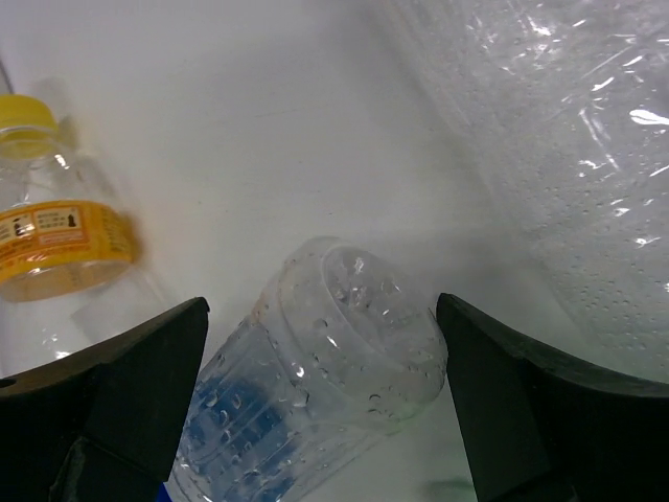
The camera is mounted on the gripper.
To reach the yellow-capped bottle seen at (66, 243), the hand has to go left.
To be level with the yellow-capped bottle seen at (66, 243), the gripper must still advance 2.9 cm.
